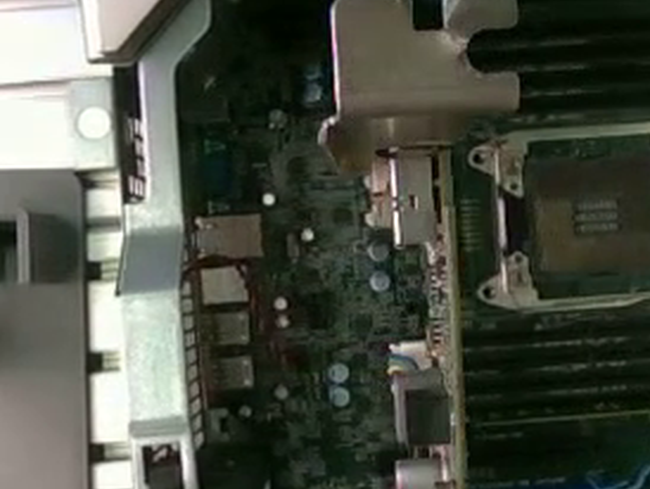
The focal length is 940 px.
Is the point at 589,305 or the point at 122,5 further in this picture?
the point at 589,305

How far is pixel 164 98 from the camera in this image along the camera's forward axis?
258 mm

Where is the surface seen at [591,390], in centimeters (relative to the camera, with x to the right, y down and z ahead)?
(11.1, 6.1, 38.0)

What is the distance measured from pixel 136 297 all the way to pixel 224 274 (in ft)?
0.403

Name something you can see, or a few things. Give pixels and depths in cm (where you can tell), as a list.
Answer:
- open processor socket (594, 217): 38.3 cm
- gpu (440, 435)

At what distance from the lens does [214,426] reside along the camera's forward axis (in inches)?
14.15

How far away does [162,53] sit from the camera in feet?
0.846

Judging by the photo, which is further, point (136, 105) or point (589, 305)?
point (589, 305)

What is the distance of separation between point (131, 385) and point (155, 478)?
2.5cm

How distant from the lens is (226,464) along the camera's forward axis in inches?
13.75

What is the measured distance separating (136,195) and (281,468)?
170 mm

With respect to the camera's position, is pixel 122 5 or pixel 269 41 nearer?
pixel 122 5

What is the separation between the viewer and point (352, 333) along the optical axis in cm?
38.5

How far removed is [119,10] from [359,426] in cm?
20.4

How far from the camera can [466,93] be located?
0.454 feet

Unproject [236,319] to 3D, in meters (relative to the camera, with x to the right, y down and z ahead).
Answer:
(-0.035, 0.030, 0.371)

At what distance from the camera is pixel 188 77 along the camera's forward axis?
0.276 metres

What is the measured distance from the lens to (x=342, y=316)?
1.264 ft
